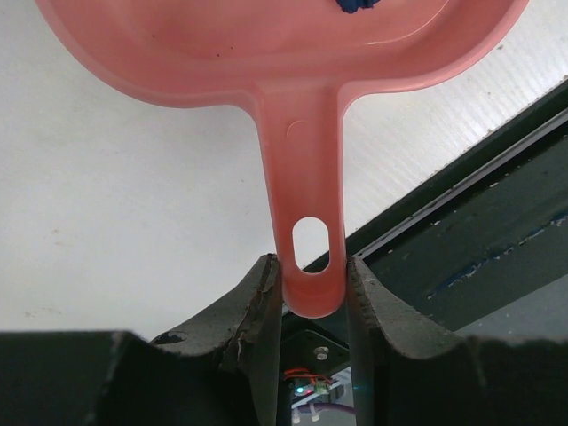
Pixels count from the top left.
more distant of the surface at (205, 230) / the surface at (513, 72)	surface at (205, 230)
the surface at (564, 165) camera depth (mm)	228
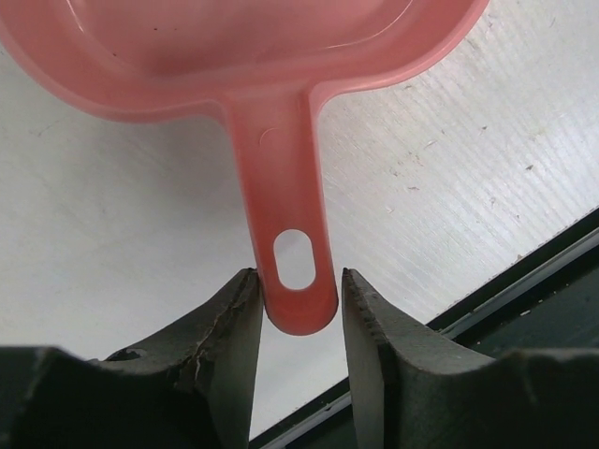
more distant of the surface at (345, 83) / the surface at (81, 312)	surface at (81, 312)
the surface at (512, 184) camera depth (mm)	170
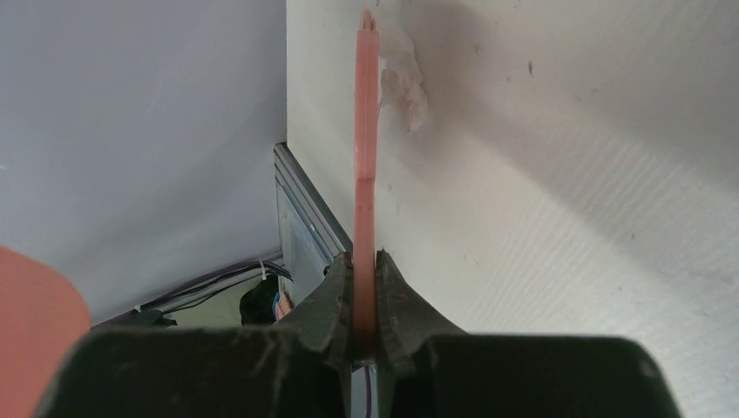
more distant of the surface at (544, 261) / the surface at (399, 76)	surface at (399, 76)
the surface at (324, 124) camera depth (mm)	396
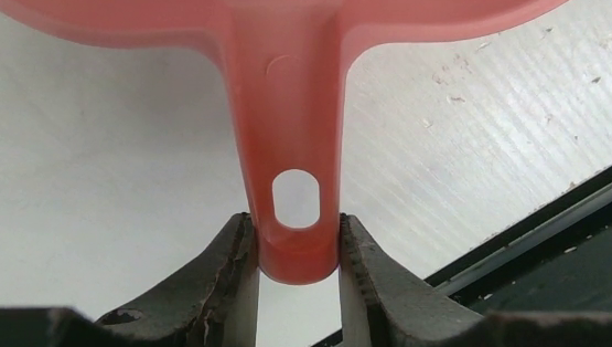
more distant of the surface at (379, 224) / the surface at (147, 142)	surface at (379, 224)
the surface at (608, 191) camera depth (mm)	202
